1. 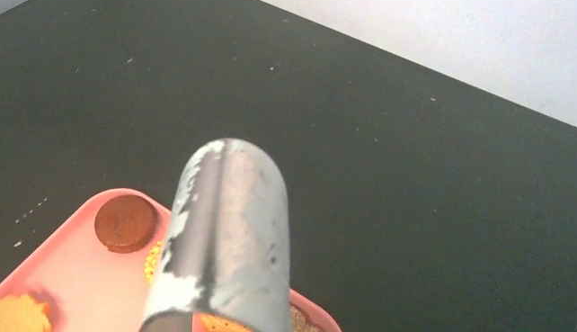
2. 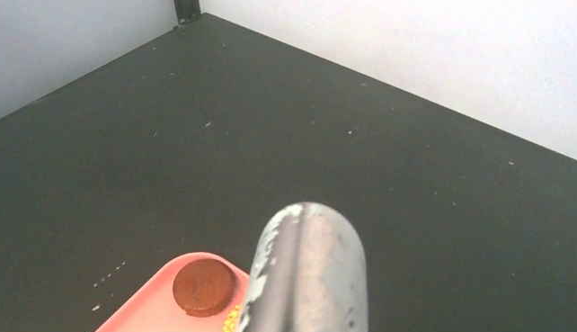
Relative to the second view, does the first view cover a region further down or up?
down

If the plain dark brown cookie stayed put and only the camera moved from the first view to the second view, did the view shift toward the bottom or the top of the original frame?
the top

